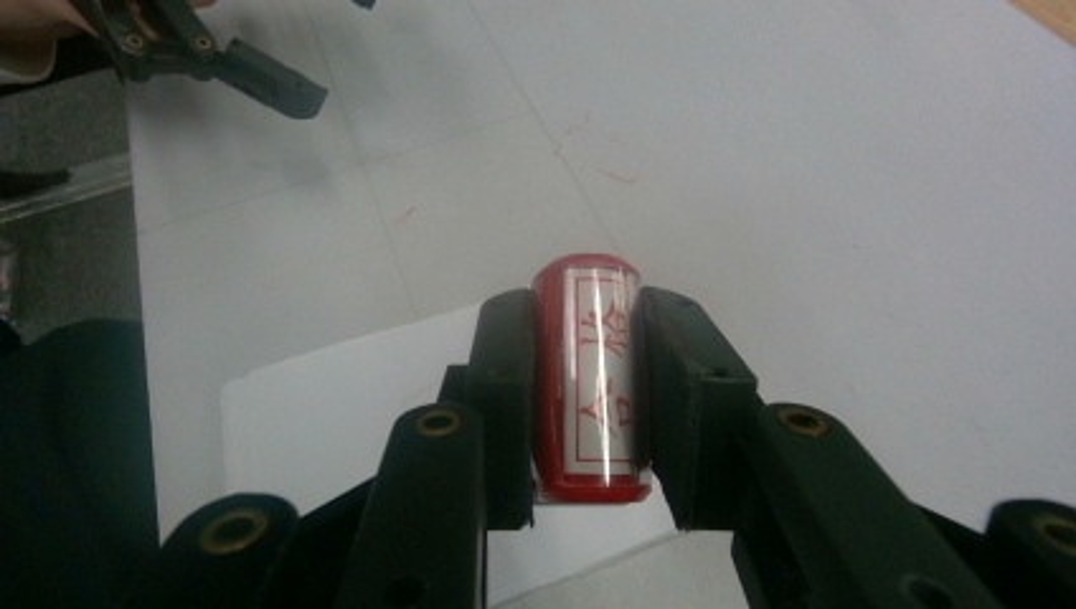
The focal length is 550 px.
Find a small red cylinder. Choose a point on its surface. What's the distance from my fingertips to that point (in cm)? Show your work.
Where the fingertips would meet: at (580, 346), depth ≈ 11.2 cm
Small red cylinder: at (587, 460), depth ≈ 9.0 cm
Ahead = object depth − fingertip depth = 9.0 − 11.2 = -2.2 cm
Right of the fingertips ≈ -0.1 cm
Down from the fingertips ≈ 1.7 cm
Total distance = √(ahead² + right² + down²) = √((-2.2)² + (-0.1)² + 1.7²) = 2.8 cm
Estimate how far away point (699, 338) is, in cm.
8.5
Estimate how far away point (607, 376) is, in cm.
9.5
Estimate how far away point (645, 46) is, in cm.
31.1
